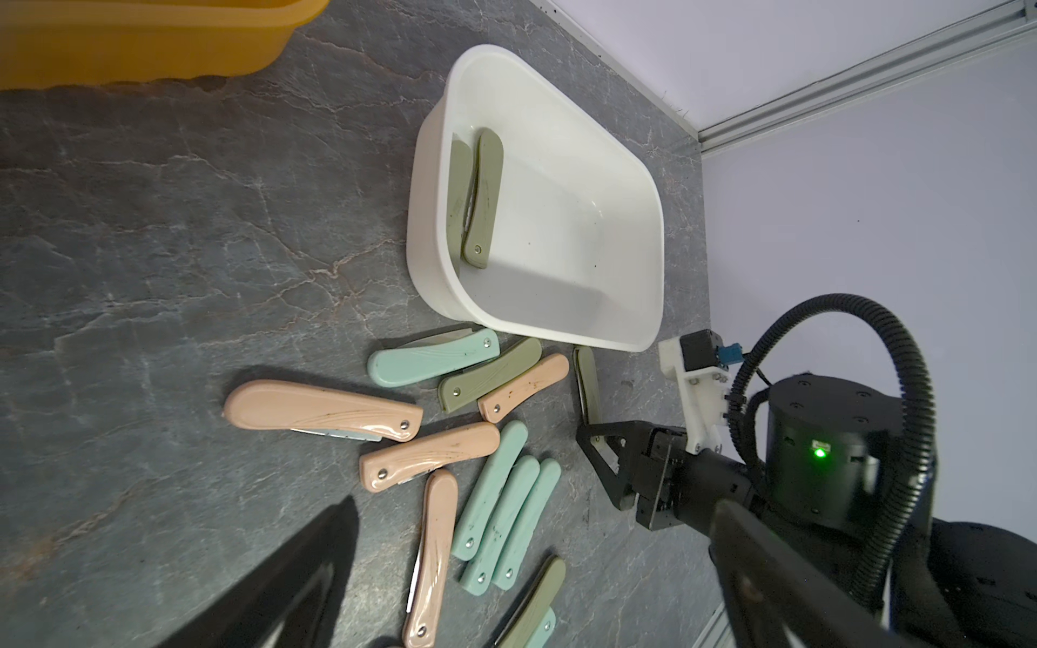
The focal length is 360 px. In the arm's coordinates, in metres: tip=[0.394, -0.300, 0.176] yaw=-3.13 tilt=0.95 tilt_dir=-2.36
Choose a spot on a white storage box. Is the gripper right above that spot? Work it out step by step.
White storage box: at (570, 282)
Spot straight below the gripper: (328, 444)
Offset right in the image: about 0.208 m
Offset up in the image: about 0.120 m
Image right, in the arm's axes = (cos(yaw), sin(yaw)) = (cos(-3.13), sin(-3.13)) = (-1.000, -0.012)
Image up, in the arm's axes = (-sin(yaw), cos(yaw)) = (0.012, -1.000)
Move = offset right * image right + offset up * image up = 0.208 * (-1.000, -0.012) + 0.120 * (0.012, -1.000) = (-0.207, -0.122) m
Goal = tip + move = (0.394, -0.300) + (-0.207, -0.122) = (0.187, -0.422) m
Length of the move = sqrt((-0.207)^2 + (-0.122)^2) = 0.240 m
Lined up (within 0.02 m)? 0.240 >= 0.02, so no
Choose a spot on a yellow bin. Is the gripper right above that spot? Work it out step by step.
Yellow bin: at (163, 46)
Spot straight below the gripper: (328, 444)
Offset right in the image: about -0.080 m
Offset up in the image: about 0.149 m
Image right, in the arm's axes = (cos(yaw), sin(yaw)) = (cos(-3.13), sin(-3.13)) = (-1.000, -0.012)
Image up, in the arm's axes = (-sin(yaw), cos(yaw)) = (0.012, -1.000)
Move = offset right * image right + offset up * image up = -0.080 * (-1.000, -0.012) + 0.149 * (0.012, -1.000) = (0.082, -0.148) m
Goal = tip + move = (0.394, -0.300) + (0.082, -0.148) = (0.476, -0.448) m
Length of the move = sqrt(0.082^2 + (-0.148)^2) = 0.169 m
Lined up (within 0.02 m)? 0.169 >= 0.02, so no
